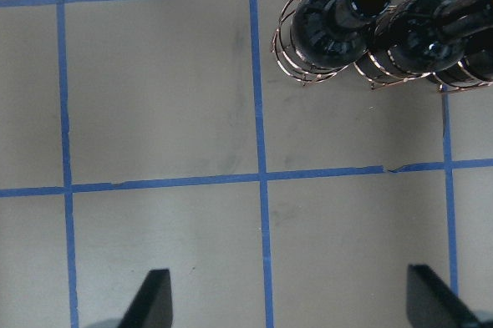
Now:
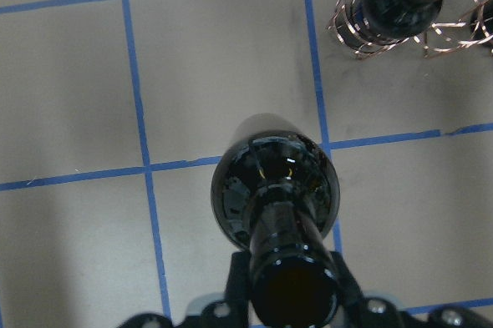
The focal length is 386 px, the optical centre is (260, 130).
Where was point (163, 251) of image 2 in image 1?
[78, 281]
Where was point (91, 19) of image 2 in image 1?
[21, 24]
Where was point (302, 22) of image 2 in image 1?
[245, 44]
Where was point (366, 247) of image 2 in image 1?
[299, 288]
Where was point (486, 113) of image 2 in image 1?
[431, 151]
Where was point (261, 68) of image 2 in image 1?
[200, 89]
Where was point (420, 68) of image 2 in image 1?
[365, 101]
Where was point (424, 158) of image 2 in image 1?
[366, 195]
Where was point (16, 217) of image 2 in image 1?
out of view
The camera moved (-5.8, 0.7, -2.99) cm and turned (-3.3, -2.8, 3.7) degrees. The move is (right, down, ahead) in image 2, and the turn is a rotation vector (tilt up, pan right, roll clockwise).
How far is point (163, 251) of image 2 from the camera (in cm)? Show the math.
Same point in image 1: (78, 281)
Lens distortion: small
Corrected for the turn = (78, 281) rotated by (3.3, 2.8, -3.7) degrees = (113, 263)
Disparity in x = 113 − 163 = -50 px
Pixels from centre = 113 − 260 = -147 px
Depth = (focal length × move right − pixels from centre × move ahead) / disparity = (386 × (-5.8) − (-147) × (-2.99)) / (-50) = (-2238.8 − 439.53) / (-50) = -2678.33 / (-50) = 53.6 cm
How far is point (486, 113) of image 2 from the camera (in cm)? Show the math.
Same point in image 1: (431, 151)
Lens distortion: small
Corrected for the turn = (431, 151) rotated by (3.3, 2.8, -3.7) degrees = (454, 117)
Disparity in x = 454 − 486 = -32 px
Pixels from centre = 454 − 260 = 194 px
Depth = (focal length × move right − pixels from centre × move ahead) / disparity = (386 × (-5.8) − 194 × (-2.99)) / (-32) = (-2238.8 − (-580.06)) / (-32) = -1658.74 / (-32) = 51.8 cm
